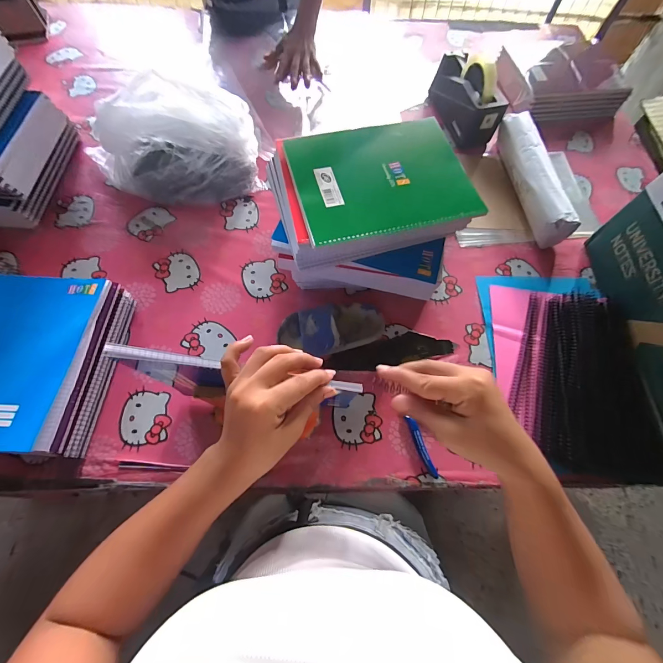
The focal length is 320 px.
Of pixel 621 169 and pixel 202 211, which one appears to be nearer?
pixel 202 211

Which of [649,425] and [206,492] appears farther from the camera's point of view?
[649,425]

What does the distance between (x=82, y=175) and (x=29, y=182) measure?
0.11 metres

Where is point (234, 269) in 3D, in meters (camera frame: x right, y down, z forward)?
(-0.179, -0.114, 0.585)

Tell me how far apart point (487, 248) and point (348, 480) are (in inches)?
19.54

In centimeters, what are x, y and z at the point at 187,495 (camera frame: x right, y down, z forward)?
(-12.4, 14.1, 27.4)

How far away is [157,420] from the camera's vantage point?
0.48 metres

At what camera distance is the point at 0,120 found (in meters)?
0.53

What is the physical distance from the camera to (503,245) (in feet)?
2.05

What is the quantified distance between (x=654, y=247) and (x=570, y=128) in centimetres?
44.9

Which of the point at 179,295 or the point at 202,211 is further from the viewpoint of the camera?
the point at 202,211

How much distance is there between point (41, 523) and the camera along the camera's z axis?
1165 millimetres

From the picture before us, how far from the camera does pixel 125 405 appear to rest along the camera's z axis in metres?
0.49

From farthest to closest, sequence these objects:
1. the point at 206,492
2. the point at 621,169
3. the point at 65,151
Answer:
the point at 621,169 → the point at 65,151 → the point at 206,492

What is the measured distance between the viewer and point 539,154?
624 millimetres

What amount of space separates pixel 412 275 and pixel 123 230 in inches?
21.96

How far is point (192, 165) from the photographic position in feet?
2.02

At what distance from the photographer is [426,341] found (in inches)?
21.47

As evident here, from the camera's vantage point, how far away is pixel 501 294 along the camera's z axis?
58.7 centimetres

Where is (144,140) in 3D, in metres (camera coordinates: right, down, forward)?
(-0.366, -0.373, 0.615)

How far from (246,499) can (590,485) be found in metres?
0.68

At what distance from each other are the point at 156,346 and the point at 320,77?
786 millimetres

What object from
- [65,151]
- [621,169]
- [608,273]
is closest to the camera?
[608,273]
